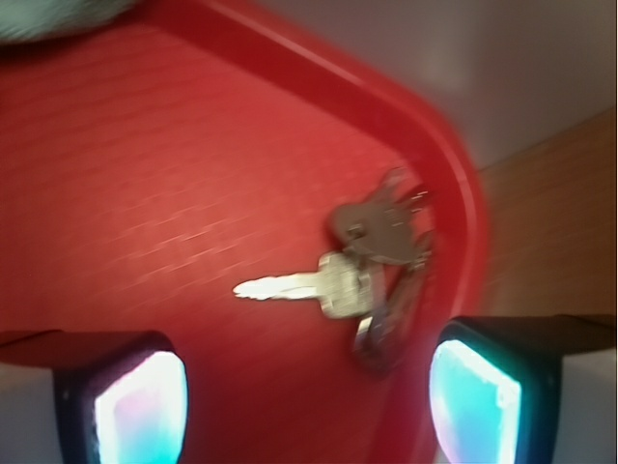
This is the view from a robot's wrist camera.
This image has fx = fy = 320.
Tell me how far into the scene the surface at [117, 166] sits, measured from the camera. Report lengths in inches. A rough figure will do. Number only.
4

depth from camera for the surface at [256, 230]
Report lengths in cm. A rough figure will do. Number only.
12

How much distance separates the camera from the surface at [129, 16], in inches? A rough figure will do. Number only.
4

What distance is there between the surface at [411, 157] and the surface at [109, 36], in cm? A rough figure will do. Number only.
13

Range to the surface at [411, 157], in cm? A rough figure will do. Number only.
14

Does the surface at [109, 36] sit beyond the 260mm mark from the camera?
no

